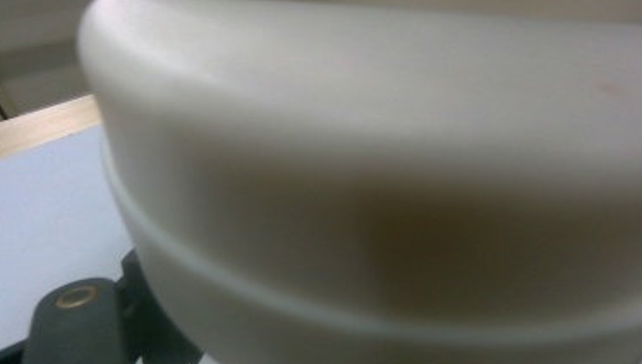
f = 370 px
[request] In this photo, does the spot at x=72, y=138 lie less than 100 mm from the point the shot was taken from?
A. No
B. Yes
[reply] A. No
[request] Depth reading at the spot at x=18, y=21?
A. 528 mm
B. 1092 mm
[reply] B. 1092 mm
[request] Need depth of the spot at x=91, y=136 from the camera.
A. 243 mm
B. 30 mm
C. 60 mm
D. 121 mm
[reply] A. 243 mm
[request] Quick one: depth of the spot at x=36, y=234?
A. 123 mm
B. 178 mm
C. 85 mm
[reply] B. 178 mm
